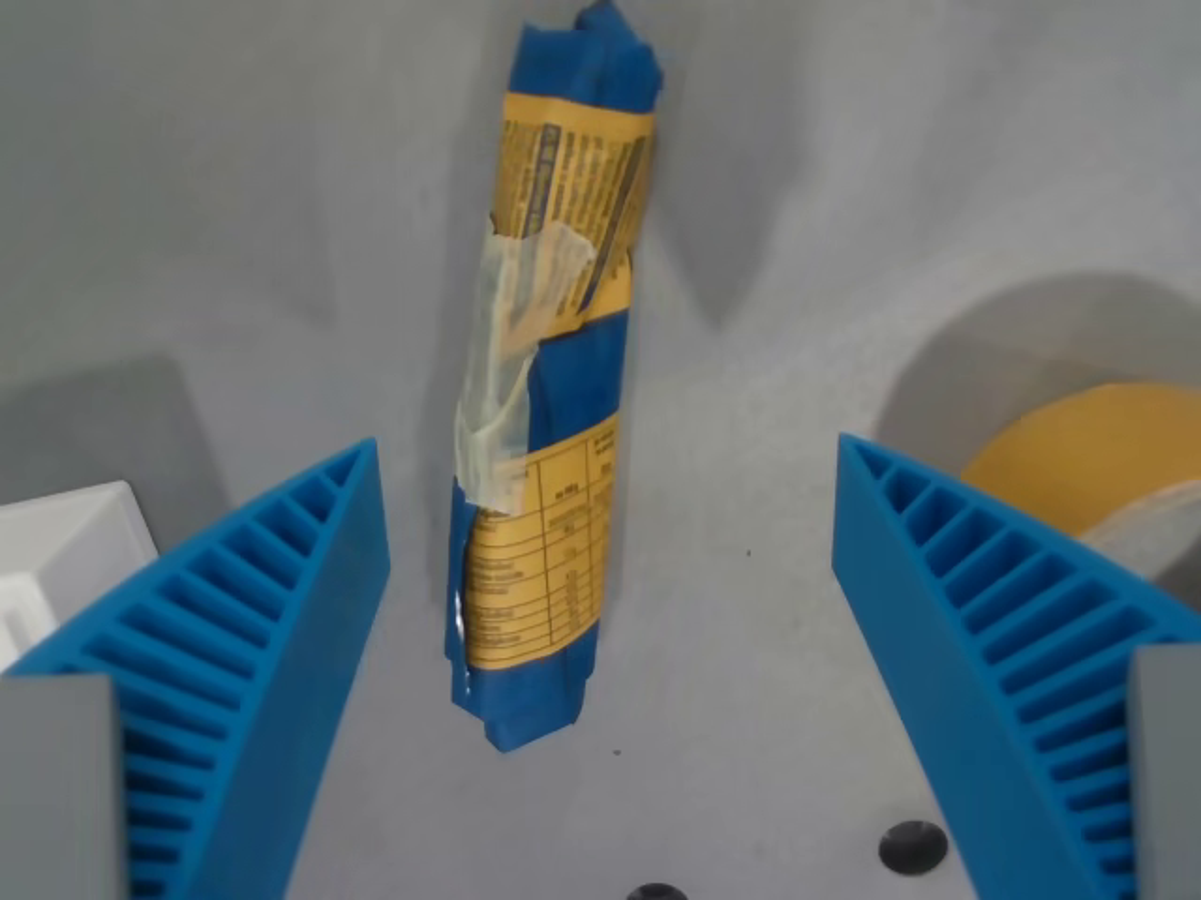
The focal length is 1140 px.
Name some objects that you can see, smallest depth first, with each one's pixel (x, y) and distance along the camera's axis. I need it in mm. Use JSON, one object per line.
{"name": "yellow tape roll", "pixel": [1081, 462], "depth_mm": 228}
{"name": "white plastic box", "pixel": [59, 554], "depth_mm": 232}
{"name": "blue and yellow wrapper", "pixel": [526, 582], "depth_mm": 235}

